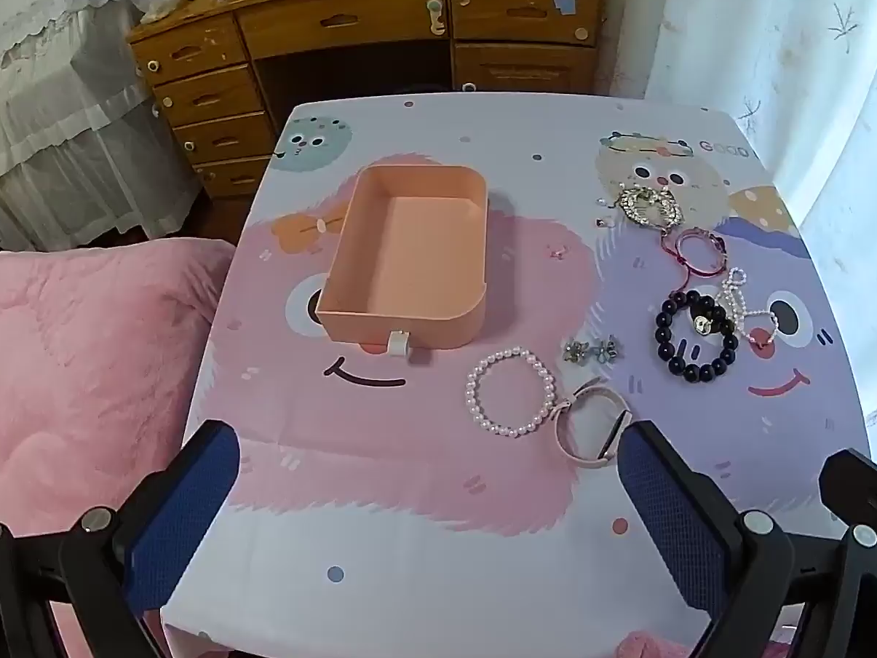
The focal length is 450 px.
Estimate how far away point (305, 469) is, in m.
0.329
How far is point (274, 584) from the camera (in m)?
0.278
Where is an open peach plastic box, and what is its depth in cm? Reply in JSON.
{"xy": [409, 256], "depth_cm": 42.8}
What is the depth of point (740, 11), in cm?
42.4
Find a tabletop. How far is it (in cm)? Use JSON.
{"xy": [398, 562], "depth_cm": 28.5}
